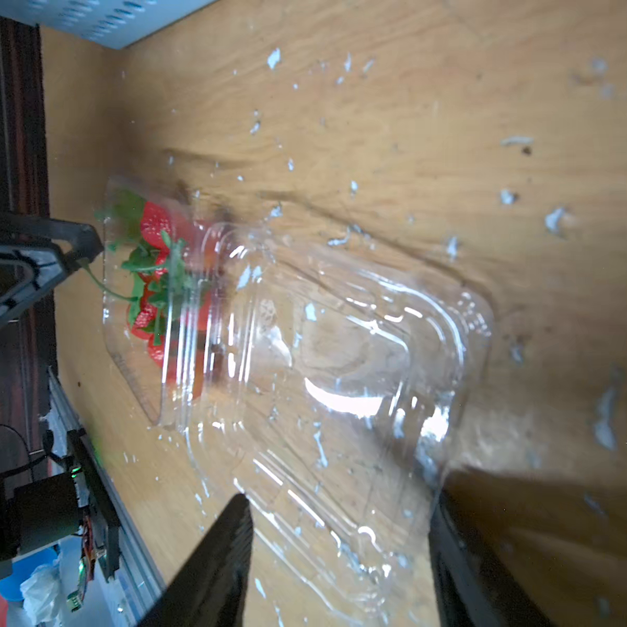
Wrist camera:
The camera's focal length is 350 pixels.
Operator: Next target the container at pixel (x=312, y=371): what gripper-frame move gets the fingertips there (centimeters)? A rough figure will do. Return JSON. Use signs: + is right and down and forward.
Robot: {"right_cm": -1, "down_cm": -1, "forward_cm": 4}
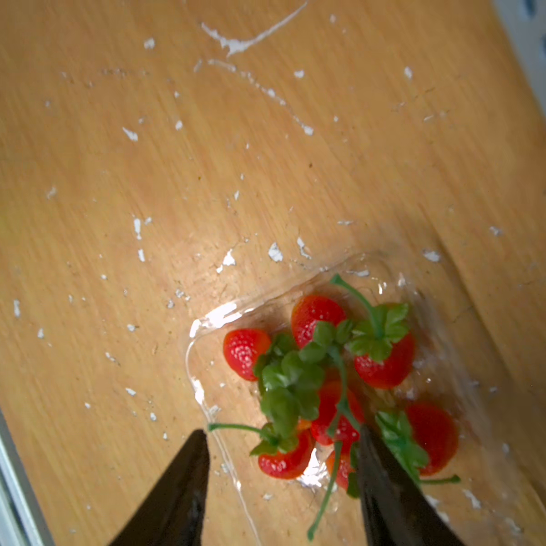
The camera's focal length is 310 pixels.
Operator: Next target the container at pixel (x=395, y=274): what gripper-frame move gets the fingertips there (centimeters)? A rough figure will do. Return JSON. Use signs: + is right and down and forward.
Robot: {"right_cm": 5, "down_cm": -3, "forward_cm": 6}
